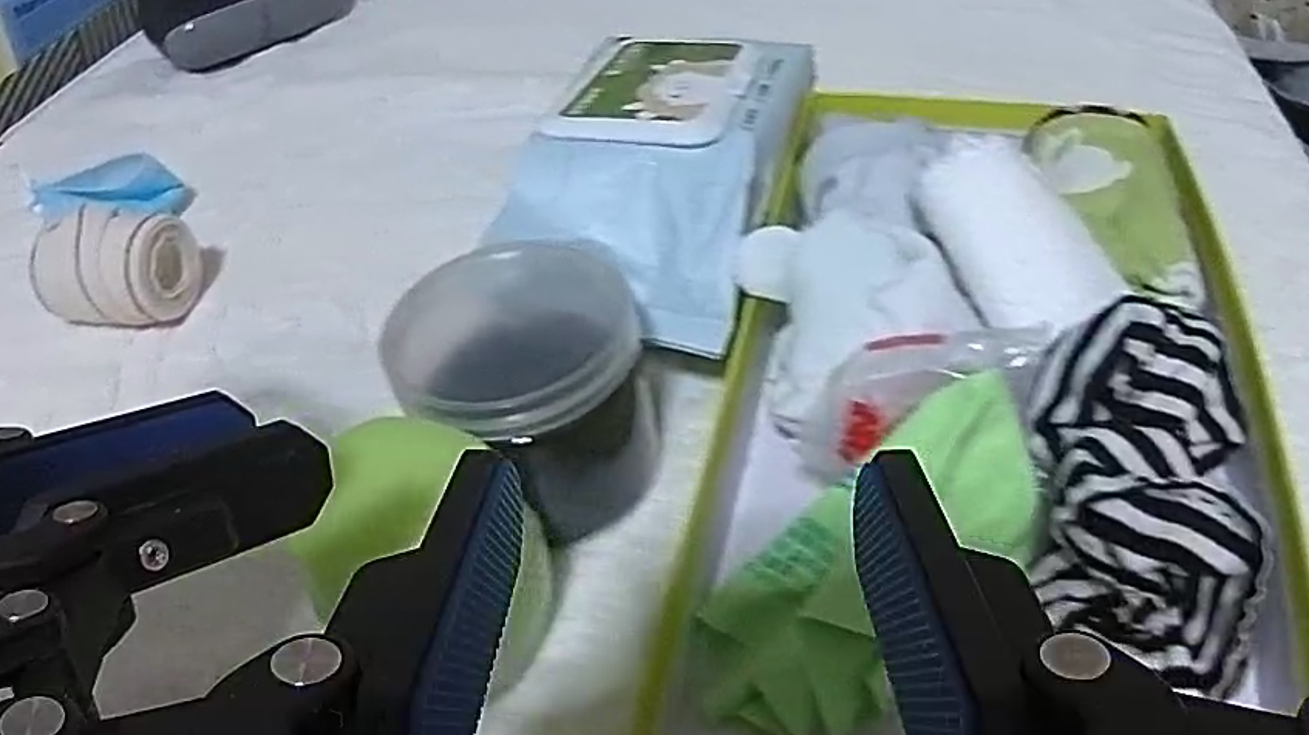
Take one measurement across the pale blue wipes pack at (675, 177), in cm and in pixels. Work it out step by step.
Actual size ≈ 7.3 cm
Edge pixels: (541, 134), (759, 205)
Size in the image = √((759 − 541)² + (205 − 134)²) = 229 px
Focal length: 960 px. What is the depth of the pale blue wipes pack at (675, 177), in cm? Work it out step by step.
Depth = focal length × actual size / size in the image = 960 × 7.3 / 229 = 30.6 cm
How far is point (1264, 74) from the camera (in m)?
0.647
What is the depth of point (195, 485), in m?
0.130
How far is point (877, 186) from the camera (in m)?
0.303
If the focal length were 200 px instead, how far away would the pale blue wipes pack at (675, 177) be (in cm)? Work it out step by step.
Depth = focal length × actual size / size in the image = 200 × 7.3 / 229 = 6.4 cm
